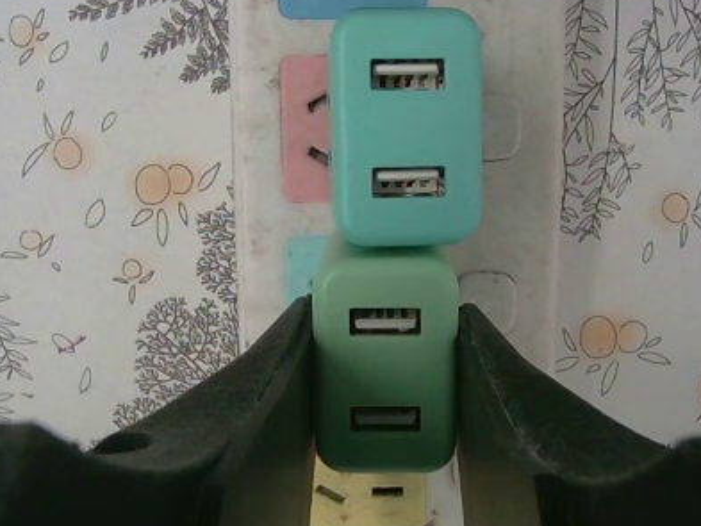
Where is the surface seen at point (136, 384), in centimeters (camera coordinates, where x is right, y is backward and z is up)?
(-6.1, -20.7, -3.5)

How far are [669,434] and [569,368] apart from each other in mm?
38

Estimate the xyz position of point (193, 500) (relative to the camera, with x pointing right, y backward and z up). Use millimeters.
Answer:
(-10, -49, -16)

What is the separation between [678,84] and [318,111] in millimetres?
103

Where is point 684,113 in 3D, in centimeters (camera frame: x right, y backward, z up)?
(9.3, -18.8, 4.2)

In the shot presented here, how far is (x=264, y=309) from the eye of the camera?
17.1 cm

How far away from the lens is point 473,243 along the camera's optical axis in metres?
0.166

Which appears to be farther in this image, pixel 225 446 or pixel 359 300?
pixel 359 300

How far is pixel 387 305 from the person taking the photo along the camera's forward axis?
4.79 inches

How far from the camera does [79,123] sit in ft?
0.634

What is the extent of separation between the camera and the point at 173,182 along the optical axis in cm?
19.6

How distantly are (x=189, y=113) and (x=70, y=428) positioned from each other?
9.8 cm

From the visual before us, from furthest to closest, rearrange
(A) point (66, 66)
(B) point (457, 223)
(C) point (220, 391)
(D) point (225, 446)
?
(A) point (66, 66) → (B) point (457, 223) → (C) point (220, 391) → (D) point (225, 446)

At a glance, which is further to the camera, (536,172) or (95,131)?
(95,131)

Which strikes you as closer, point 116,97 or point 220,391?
point 220,391

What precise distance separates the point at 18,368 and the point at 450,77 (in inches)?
6.15

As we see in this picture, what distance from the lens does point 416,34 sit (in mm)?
113

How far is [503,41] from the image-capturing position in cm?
15.7

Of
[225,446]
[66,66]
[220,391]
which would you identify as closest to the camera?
[225,446]

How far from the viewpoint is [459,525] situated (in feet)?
0.590

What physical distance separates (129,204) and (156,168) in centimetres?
1.3

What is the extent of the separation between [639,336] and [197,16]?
15.3cm

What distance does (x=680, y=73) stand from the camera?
0.611 feet
